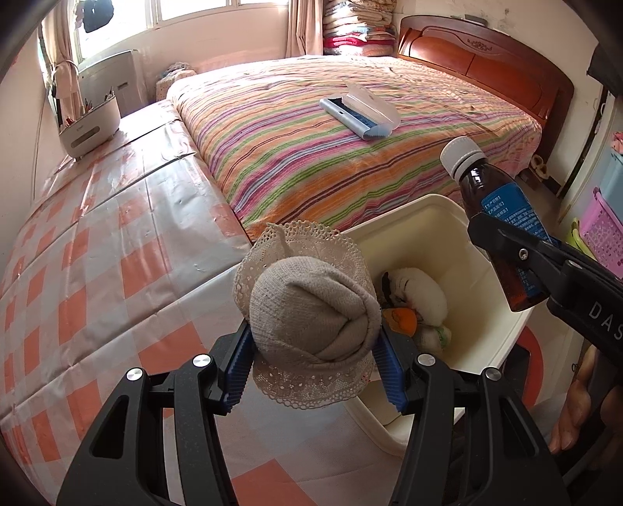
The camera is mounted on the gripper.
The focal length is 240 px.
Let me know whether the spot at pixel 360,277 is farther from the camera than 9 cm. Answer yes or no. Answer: yes
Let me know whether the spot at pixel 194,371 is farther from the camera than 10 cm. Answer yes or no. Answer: no
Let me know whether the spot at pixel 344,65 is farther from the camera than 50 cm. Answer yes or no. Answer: yes
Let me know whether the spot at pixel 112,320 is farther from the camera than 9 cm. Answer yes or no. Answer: yes
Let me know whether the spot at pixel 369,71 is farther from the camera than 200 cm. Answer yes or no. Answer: no
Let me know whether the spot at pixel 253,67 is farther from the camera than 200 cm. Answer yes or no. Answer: no
